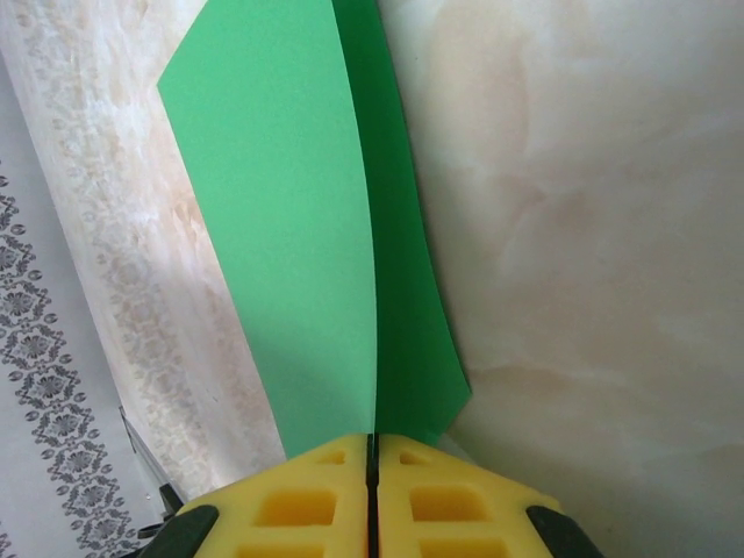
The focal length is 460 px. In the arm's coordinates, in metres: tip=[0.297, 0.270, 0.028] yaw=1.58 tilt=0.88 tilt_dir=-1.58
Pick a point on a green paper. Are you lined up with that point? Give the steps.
Green paper: at (257, 95)
Going straight down, the gripper lands at: (418, 429)
Error right in the picture ≈ -0.051 m
Error up in the picture ≈ 0.066 m
Picture right, in the arm's axes = (cos(yaw), sin(yaw)) = (cos(1.58), sin(1.58)) = (-0.009, 1.000)
Picture up, in the arm's axes = (-sin(yaw), cos(yaw)) = (-1.000, -0.009)
Move = error right × picture right + error up × picture up = -0.051 × (-0.009, 1.000) + 0.066 × (-1.000, -0.009) = (-0.066, -0.052) m
Goal = tip + move = (0.297, 0.270) + (-0.066, -0.052) = (0.231, 0.218) m
Distance to move = √((-0.066)² + (-0.052)²) = 0.084 m
Lined up (within 0.02 m)? 0.084 ≥ 0.02, so no
